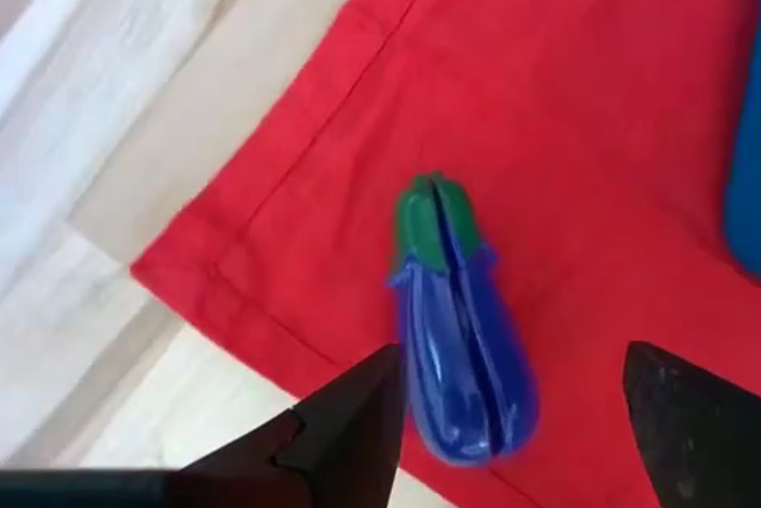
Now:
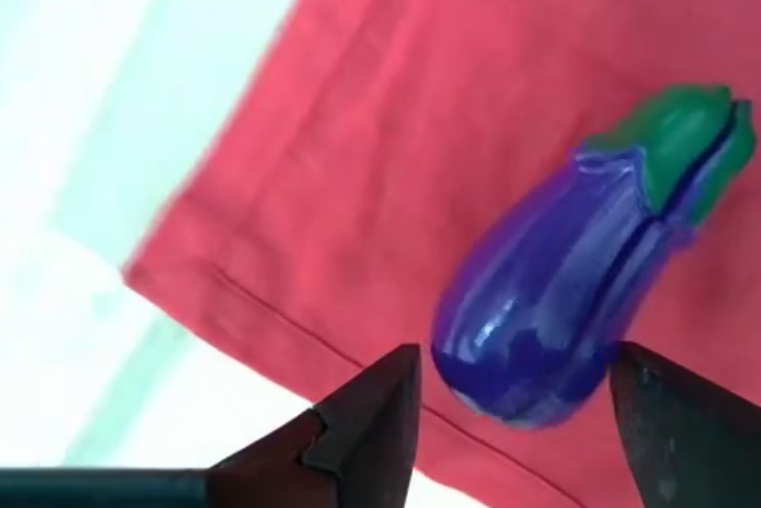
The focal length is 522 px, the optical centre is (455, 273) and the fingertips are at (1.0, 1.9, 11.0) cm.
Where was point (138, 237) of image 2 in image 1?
[151, 237]
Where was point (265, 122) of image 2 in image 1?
[267, 157]
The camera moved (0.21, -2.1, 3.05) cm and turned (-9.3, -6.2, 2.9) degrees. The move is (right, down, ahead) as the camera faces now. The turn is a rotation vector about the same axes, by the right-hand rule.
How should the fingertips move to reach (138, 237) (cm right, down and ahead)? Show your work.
Same point in image 1: (151, 237)
Lens distortion: small
Without the rotation = (151, 237) rotated by (9.3, 6.2, -2.9) degrees = (213, 168)
Shift in x = 213 - 138 = 75 px
Pixels from centre = 213 - 455 = -242 px
Depth = (focal length * move right - pixels from centre * move ahead) / shift = (522 * 0.21 - (-242) * 3.05) / 75 = (109.62 - (-738.1)) / 75 = 847.72 / 75 = 11.3 cm
Right of the camera = (x - centre x) * depth / focal length = (138 - 455) * 11.3 / 522 = -6.9 cm
Down from the camera = (y - centre y) * depth / focal length = (237 - 273) * 11.3 / 522 = -0.8 cm
Offset = (right, down, depth) - fingertips = (-6.9, -0.8, 11.3) - (1.0, 1.9, 11.0) = (-7.9, -2.7, 0.3) cm
Between the fingers? no
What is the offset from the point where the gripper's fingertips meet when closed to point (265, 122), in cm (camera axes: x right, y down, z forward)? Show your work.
Same point in image 1: (267, 157)
Lens distortion: small
Without the rotation = (267, 157) rotated by (9.3, 6.2, -2.9) degrees = (313, 78)
Shift in x = 313 - 265 = 48 px
Pixels from centre = 313 - 455 = -142 px
Depth = (focal length * move right - pixels from centre * move ahead) / shift = (522 * 0.21 - (-142) * 3.05) / 48 = (109.62 - (-433.1)) / 48 = 542.72 / 48 = 11.3 cm
Right of the camera = (x - centre x) * depth / focal length = (265 - 455) * 11.3 / 522 = -4.1 cm
Down from the camera = (y - centre y) * depth / focal length = (122 - 273) * 11.3 / 522 = -3.3 cm
Offset = (right, down, depth) - fingertips = (-4.1, -3.3, 11.3) - (1.0, 1.9, 11.0) = (-5.1, -5.2, 0.3) cm
Between the fingers? no
